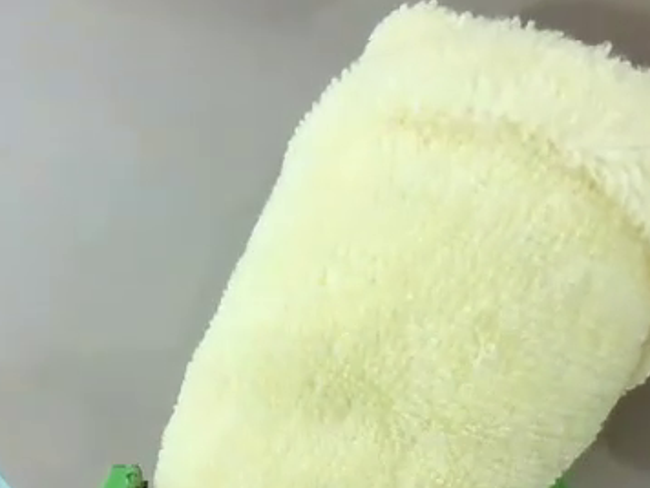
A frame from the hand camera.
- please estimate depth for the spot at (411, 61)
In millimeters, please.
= 111
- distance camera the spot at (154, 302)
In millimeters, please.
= 211
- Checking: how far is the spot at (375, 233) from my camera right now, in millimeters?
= 106
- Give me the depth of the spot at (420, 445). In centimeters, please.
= 10.2
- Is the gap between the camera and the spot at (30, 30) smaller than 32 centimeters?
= Yes.
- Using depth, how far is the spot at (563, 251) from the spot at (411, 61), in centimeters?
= 4.1
